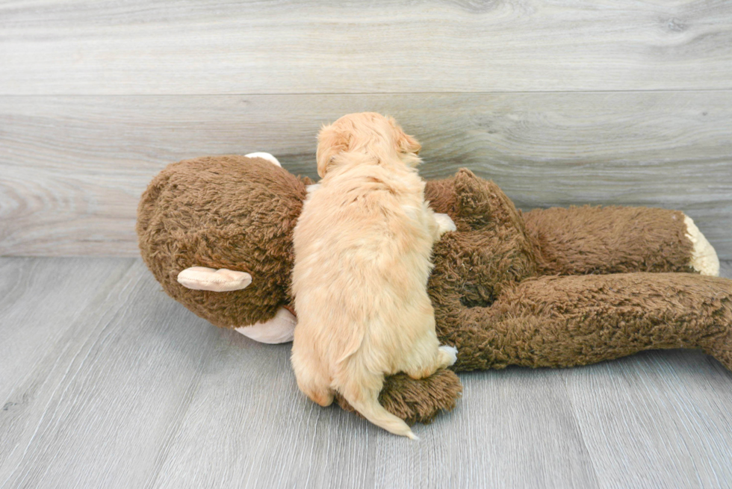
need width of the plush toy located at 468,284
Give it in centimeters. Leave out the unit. 23.0
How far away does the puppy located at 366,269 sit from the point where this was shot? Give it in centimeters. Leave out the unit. 55.3
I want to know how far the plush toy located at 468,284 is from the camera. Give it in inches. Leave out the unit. 25.3
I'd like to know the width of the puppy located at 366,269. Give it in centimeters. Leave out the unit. 11.3
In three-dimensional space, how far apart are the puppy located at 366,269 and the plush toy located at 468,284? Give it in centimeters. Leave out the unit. 13.3
